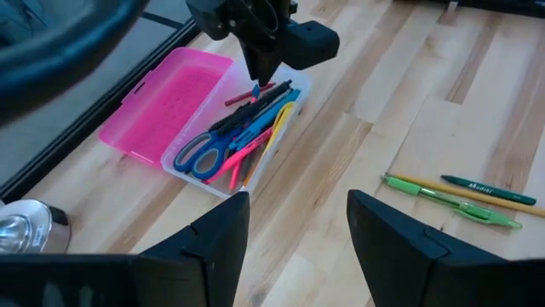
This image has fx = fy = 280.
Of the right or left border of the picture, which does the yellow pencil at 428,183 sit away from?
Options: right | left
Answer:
left
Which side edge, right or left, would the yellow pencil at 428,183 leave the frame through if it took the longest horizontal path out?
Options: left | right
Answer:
left
